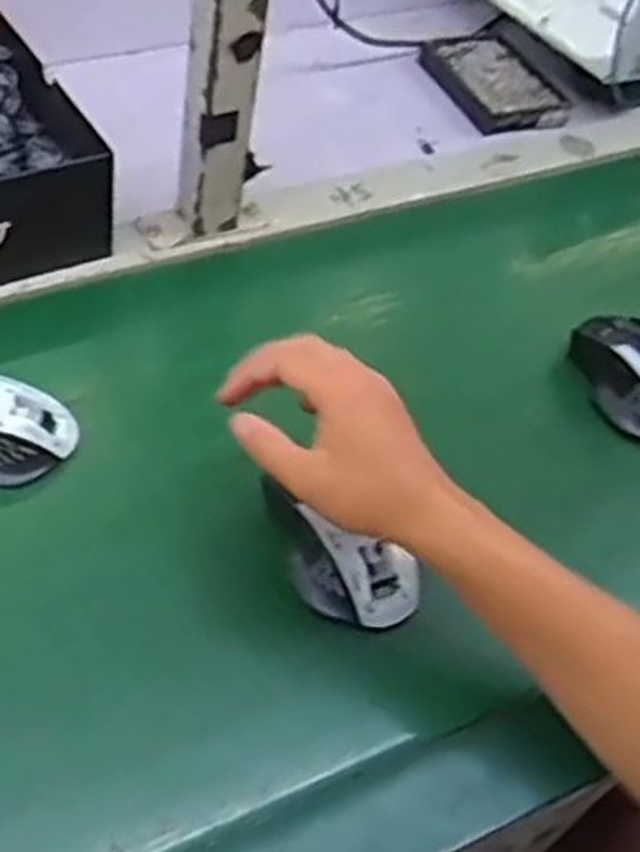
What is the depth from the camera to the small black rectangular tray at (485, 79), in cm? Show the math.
Edges: (420, 50), (568, 117)
Physical span across the line of sight: about 15.5 cm
Span in pixels = sqrt((568 - 420)^2 + (117 - 50)^2) = 162 px
Focal length: about 990 px
Depth = focal length * physical span / span in pixels = 990 * 15.5 / 162 = 94.7 cm
